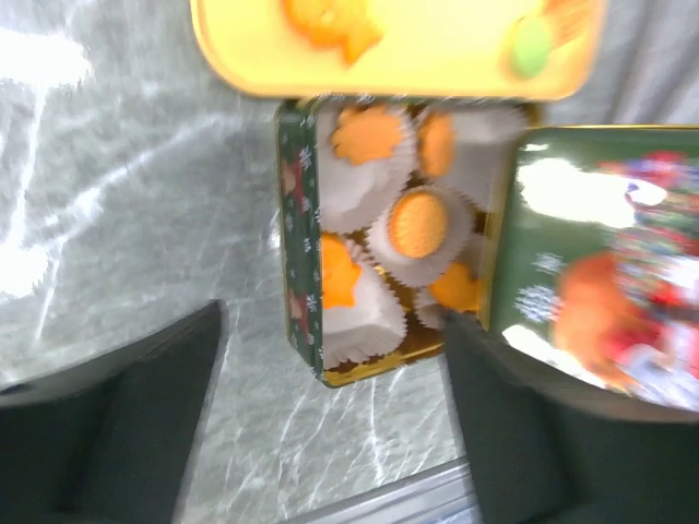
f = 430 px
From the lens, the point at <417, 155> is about 27.9cm away.
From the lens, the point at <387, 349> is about 30.4cm away.
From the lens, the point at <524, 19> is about 30.9cm away.
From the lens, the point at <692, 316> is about 19.2cm away.
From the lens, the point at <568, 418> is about 6.7cm away.
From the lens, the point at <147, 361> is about 9.7cm away.
